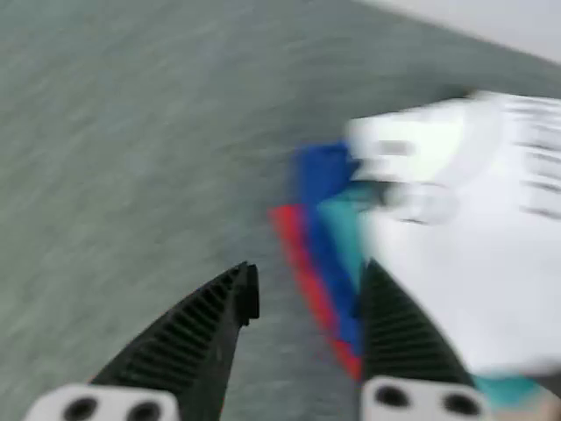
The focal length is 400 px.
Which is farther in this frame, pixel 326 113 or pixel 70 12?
pixel 70 12

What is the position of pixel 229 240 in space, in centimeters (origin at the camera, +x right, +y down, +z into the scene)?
(-3.7, 2.8, 31.5)

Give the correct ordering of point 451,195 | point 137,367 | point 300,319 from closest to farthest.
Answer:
point 137,367, point 451,195, point 300,319

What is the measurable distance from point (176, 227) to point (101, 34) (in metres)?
0.204

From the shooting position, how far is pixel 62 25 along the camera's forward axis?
0.382 m

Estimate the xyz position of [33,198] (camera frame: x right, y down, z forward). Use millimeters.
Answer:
(-209, -6, 346)

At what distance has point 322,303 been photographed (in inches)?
11.49

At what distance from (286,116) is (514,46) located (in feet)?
0.621

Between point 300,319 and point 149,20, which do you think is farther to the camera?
point 149,20

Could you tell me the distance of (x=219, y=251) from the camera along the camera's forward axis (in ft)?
1.030

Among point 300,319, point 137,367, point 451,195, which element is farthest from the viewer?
point 300,319

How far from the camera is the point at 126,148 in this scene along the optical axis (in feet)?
1.138

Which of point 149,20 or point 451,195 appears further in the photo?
point 149,20

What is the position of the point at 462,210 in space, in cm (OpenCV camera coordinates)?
(10.8, 0.3, 23.1)

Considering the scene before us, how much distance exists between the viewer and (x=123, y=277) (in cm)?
31.8

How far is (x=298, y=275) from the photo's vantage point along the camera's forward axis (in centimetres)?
30.2

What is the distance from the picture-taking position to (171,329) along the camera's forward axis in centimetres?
9.7

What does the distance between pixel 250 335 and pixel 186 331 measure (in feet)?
0.691

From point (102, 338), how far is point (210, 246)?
108 millimetres

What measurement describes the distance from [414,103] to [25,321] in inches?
14.07

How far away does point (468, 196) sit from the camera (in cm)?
23.2

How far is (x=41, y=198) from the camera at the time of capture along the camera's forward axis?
345 millimetres

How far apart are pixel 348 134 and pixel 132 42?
218 millimetres
